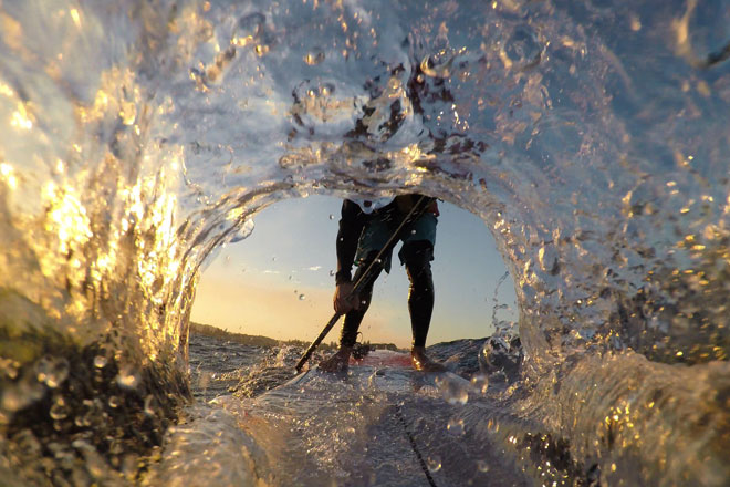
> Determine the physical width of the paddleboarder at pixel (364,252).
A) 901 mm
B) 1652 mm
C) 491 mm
C
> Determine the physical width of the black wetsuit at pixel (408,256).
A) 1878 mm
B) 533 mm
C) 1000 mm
B
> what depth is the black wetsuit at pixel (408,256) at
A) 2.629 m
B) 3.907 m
A
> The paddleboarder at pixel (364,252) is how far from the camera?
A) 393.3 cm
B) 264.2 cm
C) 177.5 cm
B
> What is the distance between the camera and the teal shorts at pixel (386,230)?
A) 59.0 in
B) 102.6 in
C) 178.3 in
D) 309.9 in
B
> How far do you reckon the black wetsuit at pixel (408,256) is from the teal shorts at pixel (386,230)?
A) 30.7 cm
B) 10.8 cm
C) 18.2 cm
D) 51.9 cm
C
